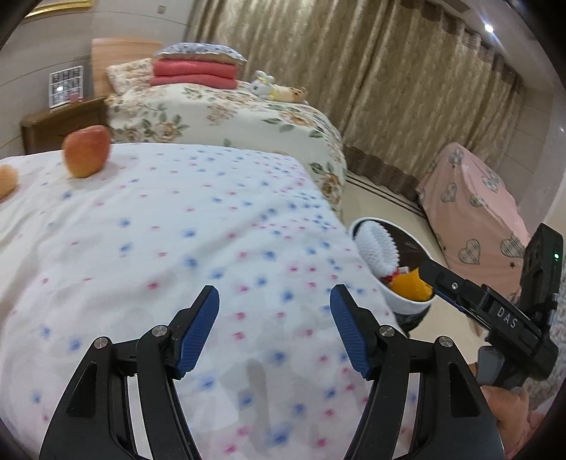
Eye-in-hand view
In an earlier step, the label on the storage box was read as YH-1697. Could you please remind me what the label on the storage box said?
The label on the storage box said YH-1697.
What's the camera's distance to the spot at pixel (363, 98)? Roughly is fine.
1532 mm
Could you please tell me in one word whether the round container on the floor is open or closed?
Open.
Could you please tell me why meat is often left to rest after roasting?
Resting lets the juices settle back through the meat, so less is lost when it is cut.
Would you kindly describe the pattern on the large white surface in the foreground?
It is white with scattered small pink and blue-purple marks.
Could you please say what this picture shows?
It shows a bedroom with a bed, curtains and a round container on the floor, seen across a white patterned surface with black gripper fingers at the edges.
